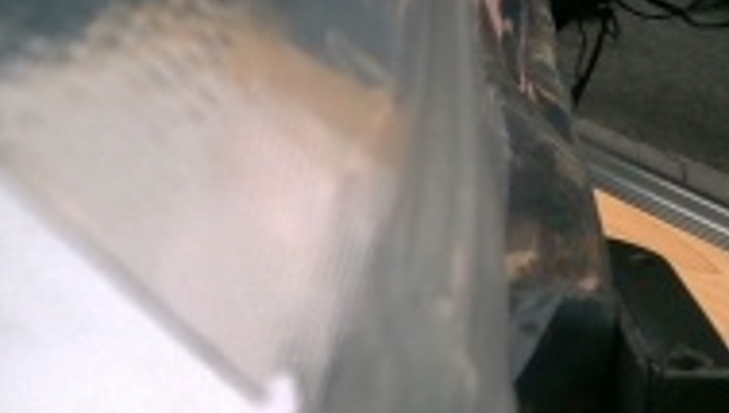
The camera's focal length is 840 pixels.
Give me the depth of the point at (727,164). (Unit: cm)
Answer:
Around 143.1 centimeters
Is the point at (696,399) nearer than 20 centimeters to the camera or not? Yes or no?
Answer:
Yes
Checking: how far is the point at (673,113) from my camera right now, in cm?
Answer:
Around 154.4 centimeters
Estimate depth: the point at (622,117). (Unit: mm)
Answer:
Around 1552 millimeters
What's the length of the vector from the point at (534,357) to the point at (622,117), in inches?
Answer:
Around 61.1 inches
